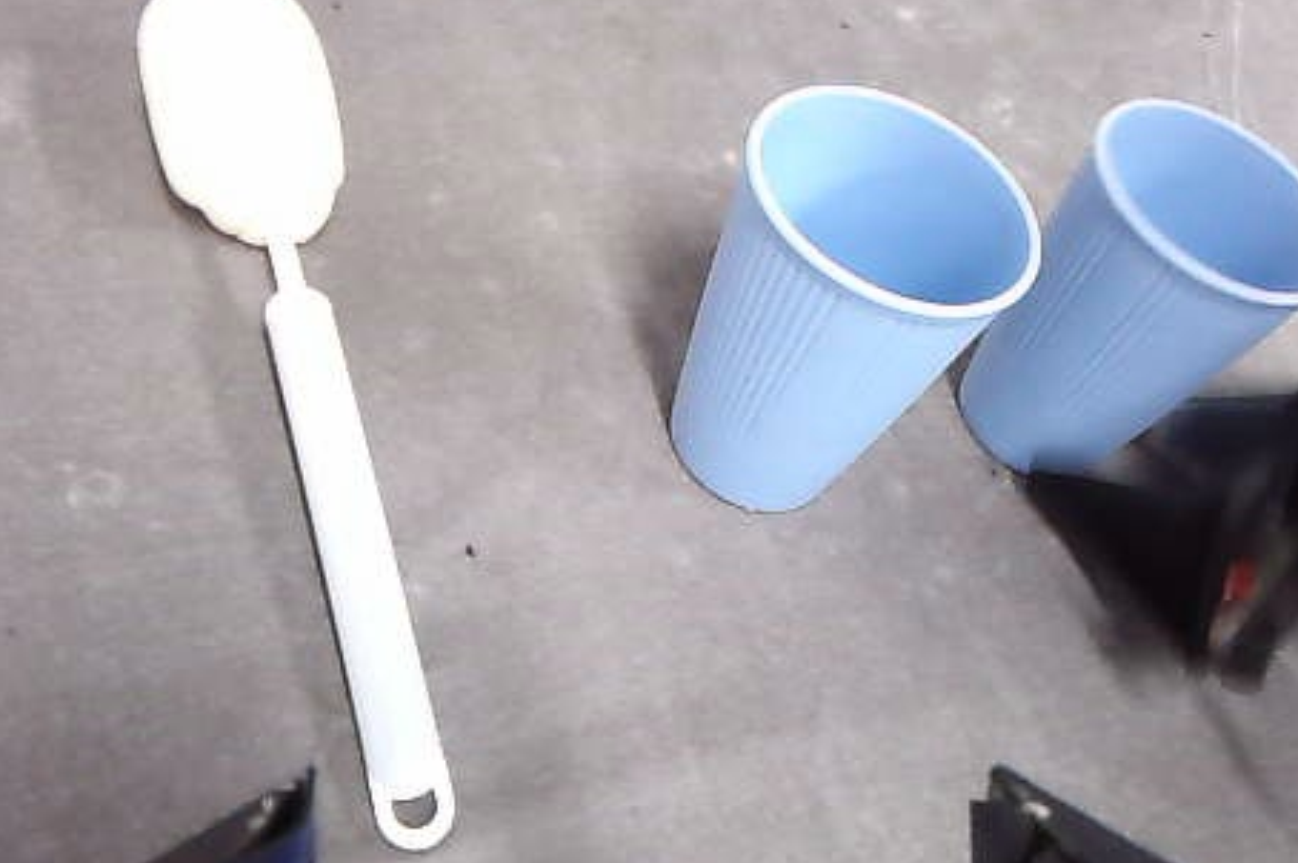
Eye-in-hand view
### What is the distance between the brush at (327,481) and the cup at (1147,284), measured point to point? Roughly is fine. Spell it out.
nine inches

### the cup how wide
Roughly is fine. Spell it out.
three inches

